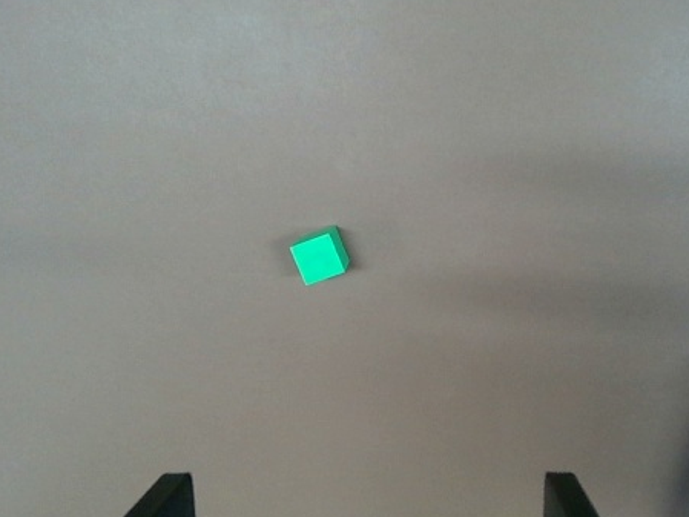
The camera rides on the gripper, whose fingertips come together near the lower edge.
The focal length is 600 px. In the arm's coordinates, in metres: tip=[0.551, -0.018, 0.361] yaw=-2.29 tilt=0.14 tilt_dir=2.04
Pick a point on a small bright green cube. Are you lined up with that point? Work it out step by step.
Small bright green cube: at (319, 253)
Where the gripper would land: (417, 270)
Error right in the picture ≈ -0.076 m
Error up in the picture ≈ 0.020 m
Picture right, in the arm's axes = (cos(yaw), sin(yaw)) = (cos(-2.29), sin(-2.29)) = (-0.659, -0.752)
Picture up, in the arm's axes = (-sin(yaw), cos(yaw)) = (0.752, -0.659)
Move = error right × picture right + error up × picture up = -0.076 × (-0.659, -0.752) + 0.020 × (0.752, -0.659) = (0.065, 0.044) m
Target = tip + move = (0.551, -0.018) + (0.065, 0.044) = (0.616, 0.026) m
Distance to move = √(0.065² + 0.044²) = 0.078 m
Lined up (within 0.02 m)? 0.078 ≥ 0.02, so no
